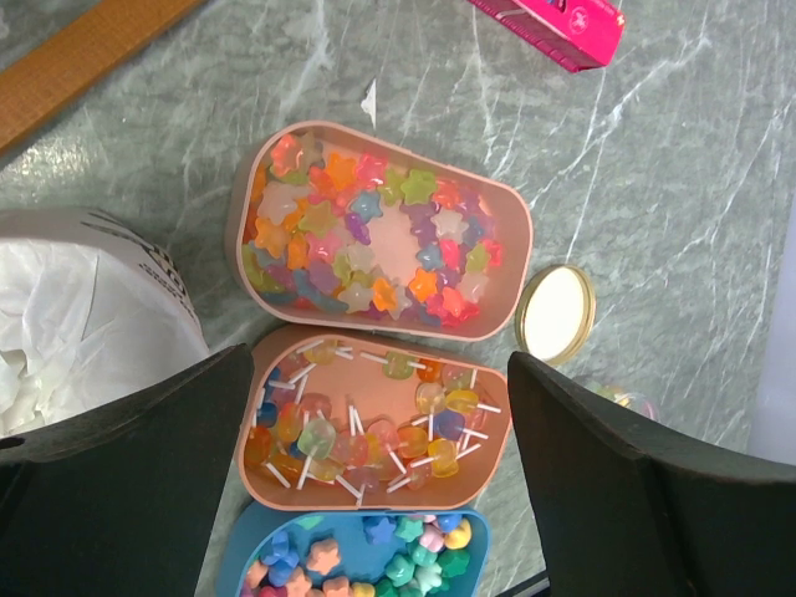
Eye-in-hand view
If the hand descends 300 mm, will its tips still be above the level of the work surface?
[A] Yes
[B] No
[B] No
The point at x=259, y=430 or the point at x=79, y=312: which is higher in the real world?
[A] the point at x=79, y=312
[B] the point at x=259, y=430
[A] the point at x=79, y=312
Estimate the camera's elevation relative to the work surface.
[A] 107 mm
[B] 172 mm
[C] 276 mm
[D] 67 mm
[C] 276 mm
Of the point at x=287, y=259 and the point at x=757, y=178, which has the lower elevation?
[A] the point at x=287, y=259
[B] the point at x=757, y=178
[B] the point at x=757, y=178
